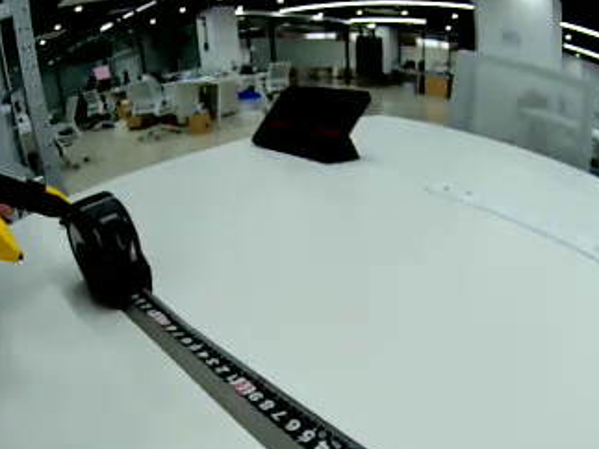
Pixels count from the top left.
* **depth reading for the case at (106, 243) (cm):** 27.8
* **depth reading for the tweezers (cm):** Not in the image.
* **which nearer the spot at (236, 394) vs the spot at (483, 218):** spot at (236, 394)
* **dark tablet visible:** YES.
